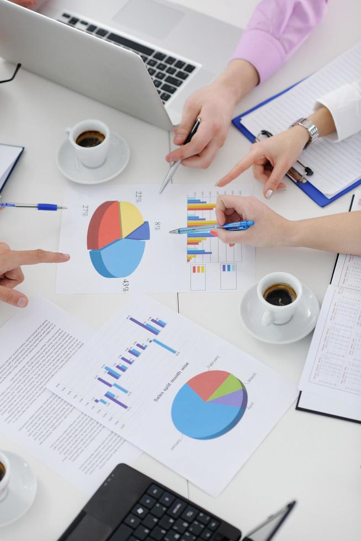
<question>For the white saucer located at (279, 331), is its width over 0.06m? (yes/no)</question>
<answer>Yes.</answer>
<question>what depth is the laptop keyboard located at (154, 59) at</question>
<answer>1.43m.</answer>
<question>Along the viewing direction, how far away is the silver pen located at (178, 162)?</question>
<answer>1.32m.</answer>
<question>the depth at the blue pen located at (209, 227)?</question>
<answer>1.26m.</answer>
